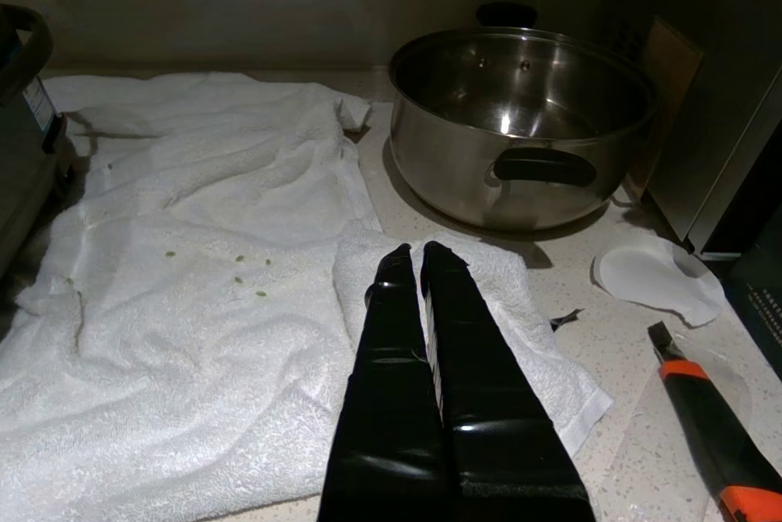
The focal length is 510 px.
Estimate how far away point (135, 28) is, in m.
0.619
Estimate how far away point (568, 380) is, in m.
0.328
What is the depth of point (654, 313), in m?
0.410
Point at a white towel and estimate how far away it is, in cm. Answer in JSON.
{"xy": [143, 413], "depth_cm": 32.6}
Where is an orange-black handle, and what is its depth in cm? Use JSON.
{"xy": [765, 514], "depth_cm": 28.0}
